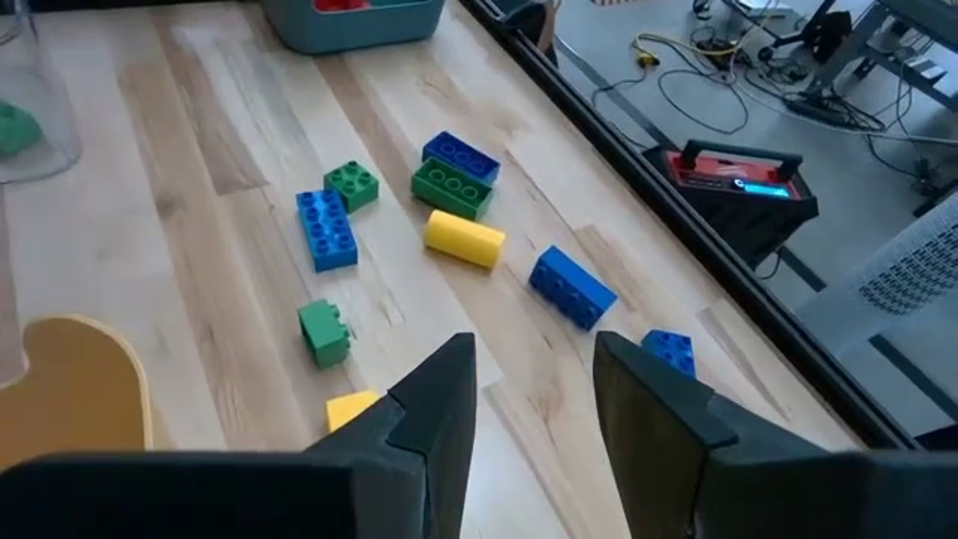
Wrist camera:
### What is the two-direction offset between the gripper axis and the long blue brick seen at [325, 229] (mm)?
The alignment correction needed for the long blue brick seen at [325, 229] in the gripper's own frame is 130 mm to the left and 42 mm down.

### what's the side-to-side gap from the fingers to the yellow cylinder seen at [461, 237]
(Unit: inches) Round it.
I need to move sideways to line up with the yellow cylinder seen at [461, 237], and the move is 1 in to the left.

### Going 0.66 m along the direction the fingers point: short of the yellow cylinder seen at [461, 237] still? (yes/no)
no

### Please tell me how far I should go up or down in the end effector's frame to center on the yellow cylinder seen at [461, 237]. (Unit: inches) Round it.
The up/down offset of the yellow cylinder seen at [461, 237] from the tool axis, in the gripper's frame, is 2 in down.

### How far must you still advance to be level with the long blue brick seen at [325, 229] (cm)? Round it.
In the gripper's forward direction, the gap from the tips to the long blue brick seen at [325, 229] measures 25 cm.

